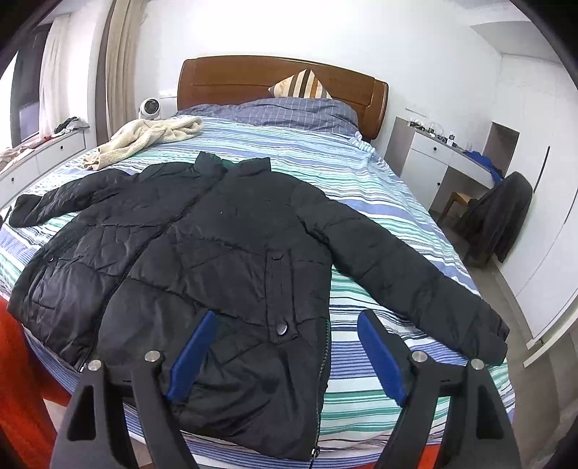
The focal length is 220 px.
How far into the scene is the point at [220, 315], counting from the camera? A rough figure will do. 21 cm.
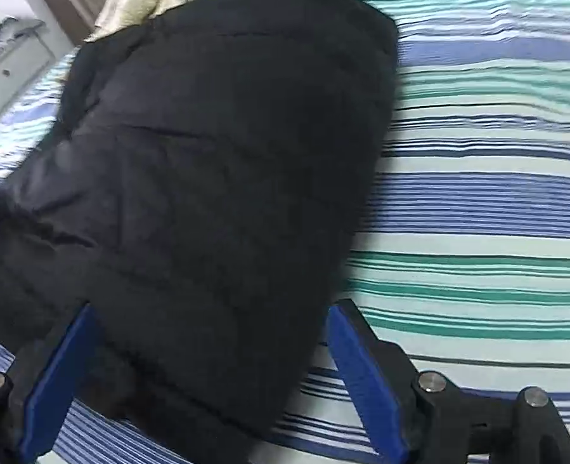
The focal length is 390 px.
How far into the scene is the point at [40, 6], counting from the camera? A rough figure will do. 155 cm.
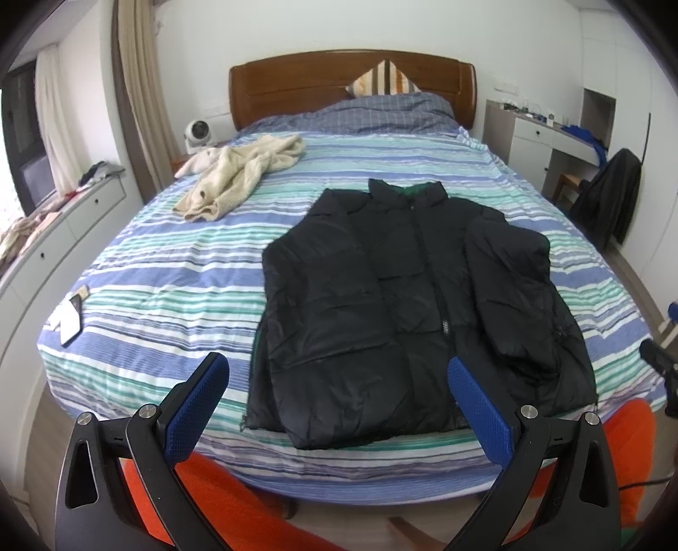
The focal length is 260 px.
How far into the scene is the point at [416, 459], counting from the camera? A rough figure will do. 24 cm.
